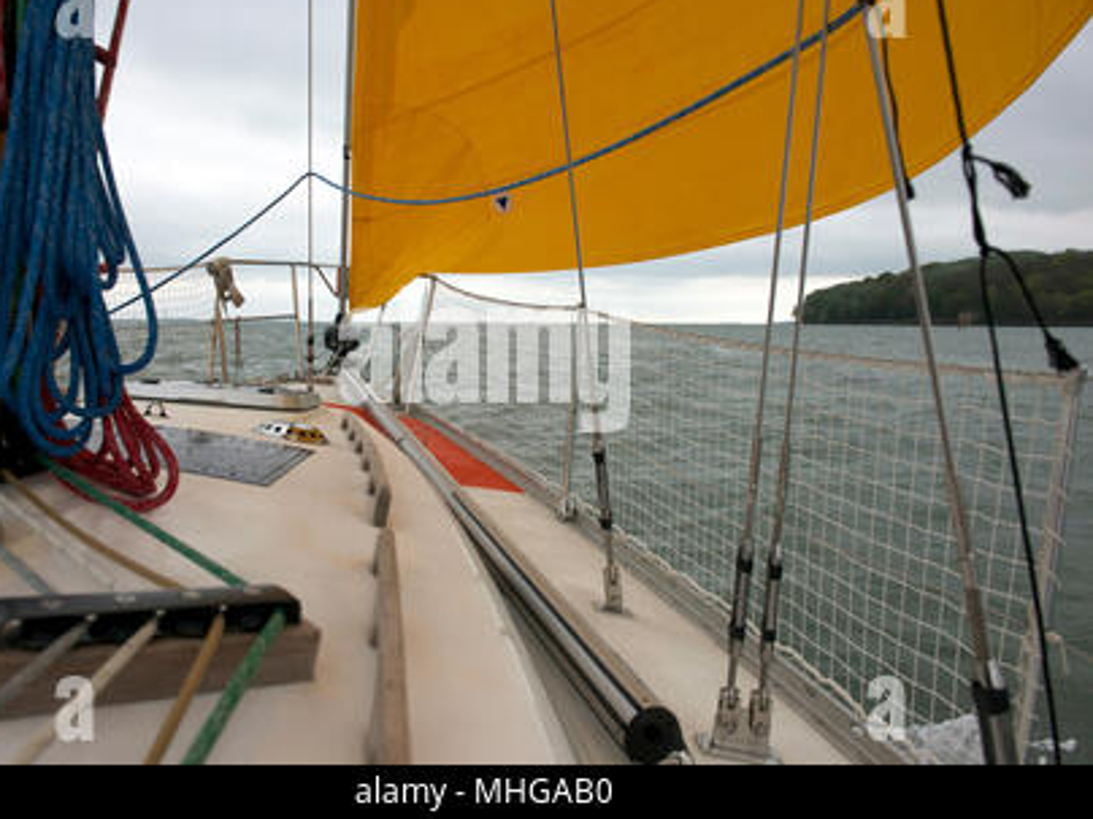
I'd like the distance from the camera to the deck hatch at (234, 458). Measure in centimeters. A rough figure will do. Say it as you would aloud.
two hundred forty centimetres
